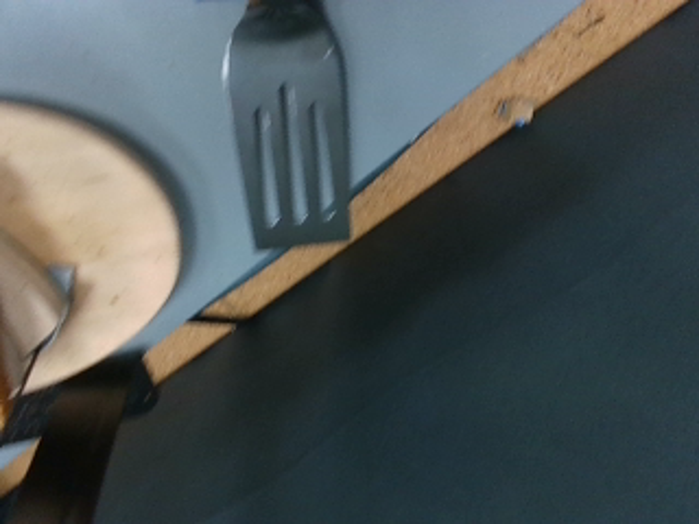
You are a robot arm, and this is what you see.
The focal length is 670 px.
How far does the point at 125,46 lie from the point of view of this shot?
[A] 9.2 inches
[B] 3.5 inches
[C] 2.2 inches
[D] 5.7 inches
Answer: A
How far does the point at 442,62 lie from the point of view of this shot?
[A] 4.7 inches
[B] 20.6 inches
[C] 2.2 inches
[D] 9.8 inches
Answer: D
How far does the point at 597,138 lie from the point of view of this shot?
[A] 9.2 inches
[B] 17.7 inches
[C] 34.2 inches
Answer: B
